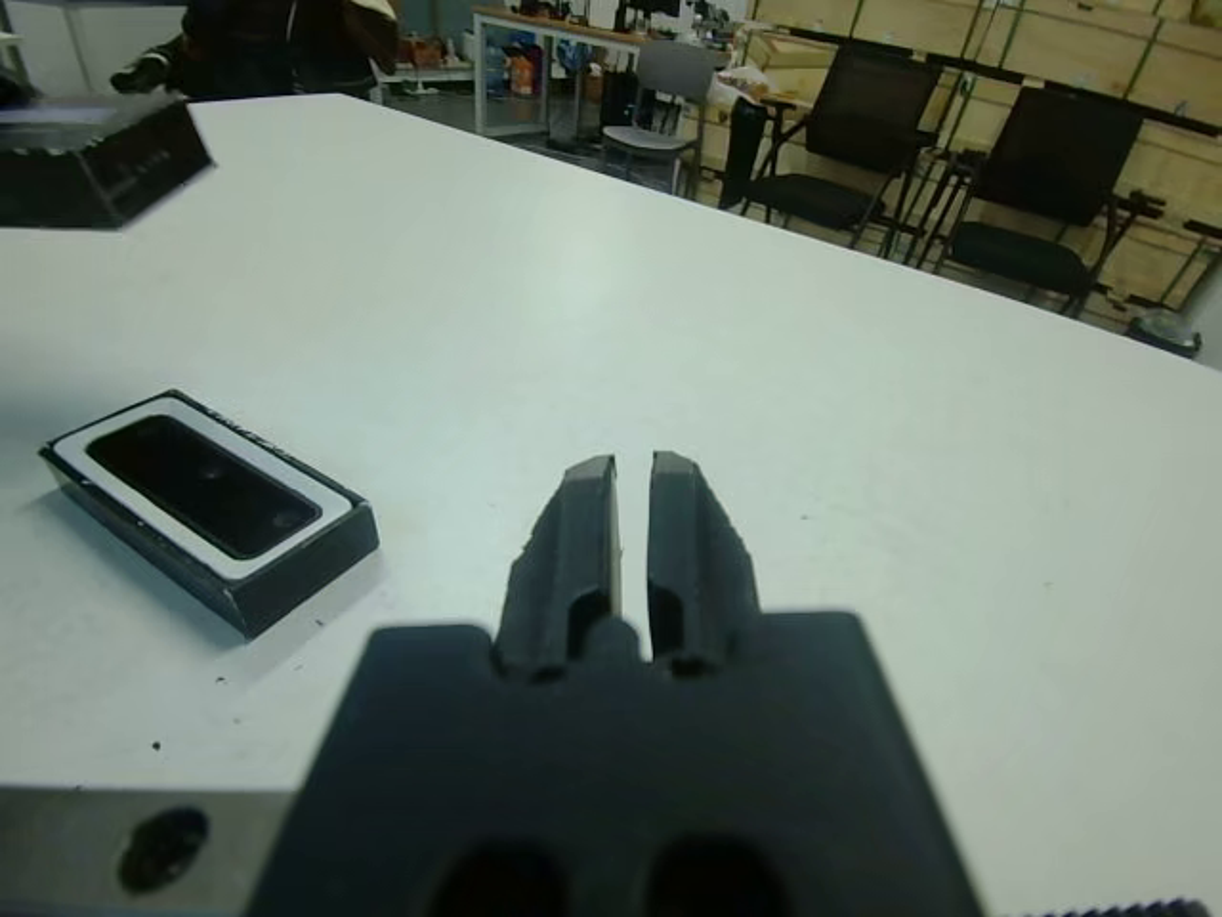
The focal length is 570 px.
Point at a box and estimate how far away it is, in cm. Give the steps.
Location: (218, 507)
Endpoints: (157, 565), (256, 436)
Size in pixels = √((256 − 157)² + (565 − 436)²) = 163 px
Actual size ≈ 5.3 cm
Distance = focal length × actual size / size in pixels = 570 × 5.3 / 163 = 18.5 cm
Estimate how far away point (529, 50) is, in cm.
345.8
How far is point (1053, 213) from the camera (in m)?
1.82
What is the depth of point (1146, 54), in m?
1.66
